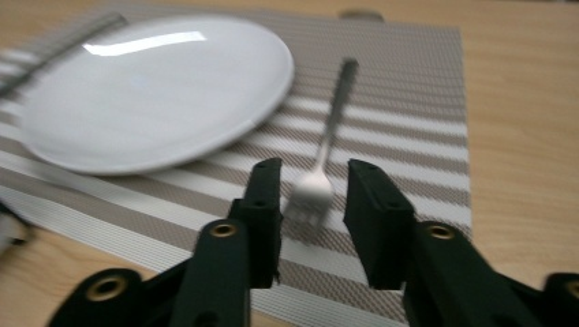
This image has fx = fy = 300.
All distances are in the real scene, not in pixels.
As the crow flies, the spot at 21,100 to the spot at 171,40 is 0.135m.
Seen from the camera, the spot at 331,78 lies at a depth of 0.242m.
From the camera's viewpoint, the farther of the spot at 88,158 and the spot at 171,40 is the spot at 171,40.
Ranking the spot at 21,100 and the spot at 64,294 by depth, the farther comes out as the spot at 21,100.
